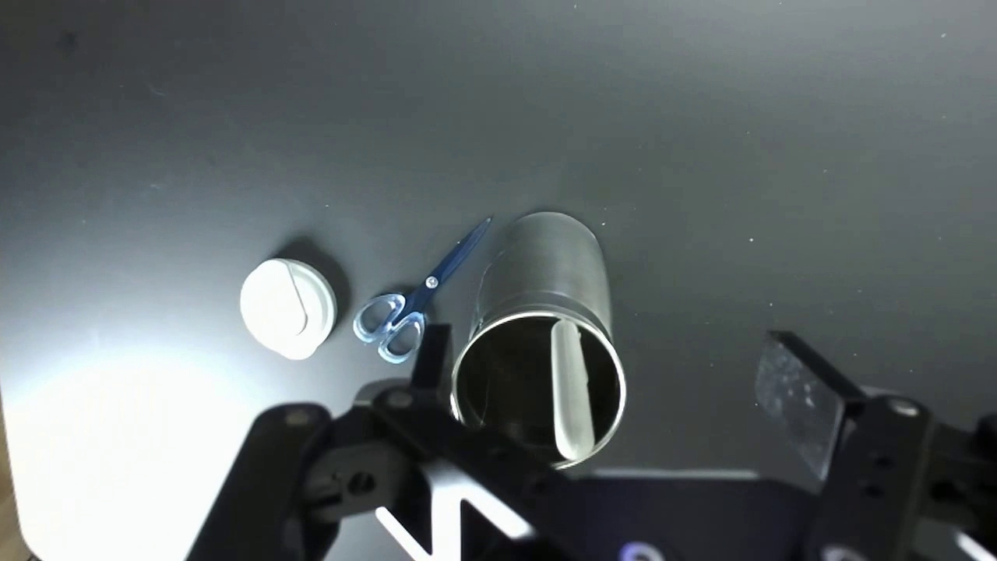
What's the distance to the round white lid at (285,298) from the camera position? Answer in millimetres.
Roughly 510mm
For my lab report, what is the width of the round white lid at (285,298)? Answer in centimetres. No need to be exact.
Roughly 9cm
